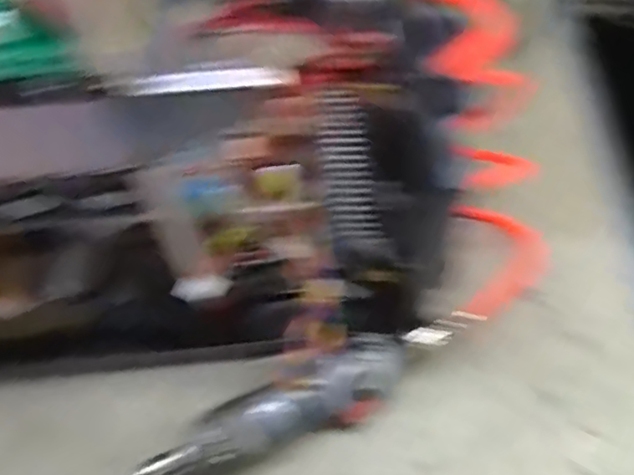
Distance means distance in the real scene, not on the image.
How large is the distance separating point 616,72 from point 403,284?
1.526 ft

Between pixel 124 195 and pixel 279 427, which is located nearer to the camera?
pixel 124 195

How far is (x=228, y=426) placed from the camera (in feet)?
1.323

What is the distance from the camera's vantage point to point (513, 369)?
0.442m

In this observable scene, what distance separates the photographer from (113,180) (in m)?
0.359

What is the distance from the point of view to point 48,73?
286mm

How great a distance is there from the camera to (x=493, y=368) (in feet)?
1.458

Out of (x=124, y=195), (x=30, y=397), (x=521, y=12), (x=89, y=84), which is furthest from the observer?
(x=521, y=12)

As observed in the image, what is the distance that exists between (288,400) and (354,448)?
5.9 centimetres

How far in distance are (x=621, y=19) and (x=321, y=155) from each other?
1.708 ft

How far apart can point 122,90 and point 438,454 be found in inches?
11.89

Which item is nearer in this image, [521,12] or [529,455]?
[529,455]

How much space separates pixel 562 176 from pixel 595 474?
260mm

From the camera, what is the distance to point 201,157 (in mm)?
375

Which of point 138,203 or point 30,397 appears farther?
point 30,397

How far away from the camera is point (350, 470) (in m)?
0.417

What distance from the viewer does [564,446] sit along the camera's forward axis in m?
0.408

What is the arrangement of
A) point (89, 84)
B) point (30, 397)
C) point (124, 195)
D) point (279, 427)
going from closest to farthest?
point (89, 84), point (124, 195), point (279, 427), point (30, 397)

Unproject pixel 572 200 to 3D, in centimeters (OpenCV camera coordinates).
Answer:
(22.5, -3.3, 53.5)

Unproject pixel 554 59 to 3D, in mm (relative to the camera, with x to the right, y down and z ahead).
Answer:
(223, -167, 573)

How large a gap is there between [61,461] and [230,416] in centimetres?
12.8

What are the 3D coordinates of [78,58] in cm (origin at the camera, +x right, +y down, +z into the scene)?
(-10.3, -7.8, 28.0)

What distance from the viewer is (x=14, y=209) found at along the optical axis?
36.6cm
